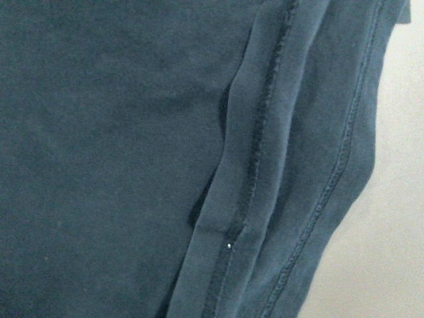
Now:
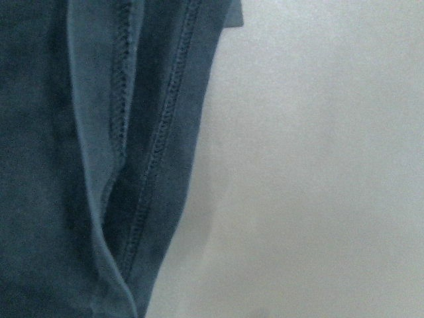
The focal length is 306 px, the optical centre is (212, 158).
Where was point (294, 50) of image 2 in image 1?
out of view
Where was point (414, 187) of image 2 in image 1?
out of view
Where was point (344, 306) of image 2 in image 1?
out of view
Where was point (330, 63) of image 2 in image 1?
out of view
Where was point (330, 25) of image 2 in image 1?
out of view
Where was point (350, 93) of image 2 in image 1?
out of view
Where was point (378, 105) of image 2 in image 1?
out of view
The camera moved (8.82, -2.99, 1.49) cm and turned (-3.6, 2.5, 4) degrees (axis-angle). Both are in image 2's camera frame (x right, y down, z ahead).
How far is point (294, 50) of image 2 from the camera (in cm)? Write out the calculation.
Same point in image 1: out of view, so can't triangulate
Depth by eye ≈ 16.7 cm
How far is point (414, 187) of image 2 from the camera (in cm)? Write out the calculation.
Same point in image 1: out of view, so can't triangulate
Depth by eye ≈ 19.8 cm
